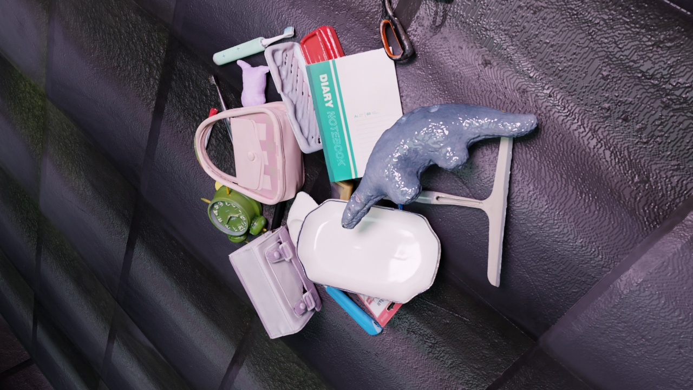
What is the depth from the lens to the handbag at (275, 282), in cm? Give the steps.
Edges: (254, 239), (302, 329)
True size across the line of sight ≈ 21.4 cm
Size in pixels = sqrt((302 - 254)^2 + (329 - 239)^2) = 102 px
Focal length ≈ 500 px
Distance from the camera = focal length * true size / size in pixels = 500 * 21.4 / 102 = 104.9 cm
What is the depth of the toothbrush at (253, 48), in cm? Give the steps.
Edges: (213, 61), (294, 32)
True size across the line of sight ≈ 17.0 cm
Size in pixels = sqrt((294 - 213)^2 + (61 - 32)^2) = 86 px
Distance from the camera = focal length * true size / size in pixels = 500 * 17.0 / 86 = 98.8 cm
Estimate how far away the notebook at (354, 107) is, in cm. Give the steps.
Edges: (337, 58), (361, 177)
True size across the line of sight ≈ 21.0 cm
Size in pixels = sqrt((361 - 337)^2 + (177 - 58)^2) = 121 px
Distance from the camera = focal length * true size / size in pixels = 500 * 21.0 / 121 = 86.8 cm
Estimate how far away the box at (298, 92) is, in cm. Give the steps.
Edges: (280, 43), (322, 149)
True size across the line of sight ≈ 20.1 cm
Size in pixels = sqrt((322 - 280)^2 + (149 - 43)^2) = 114 px
Distance from the camera = focal length * true size / size in pixels = 500 * 20.1 / 114 = 88.2 cm
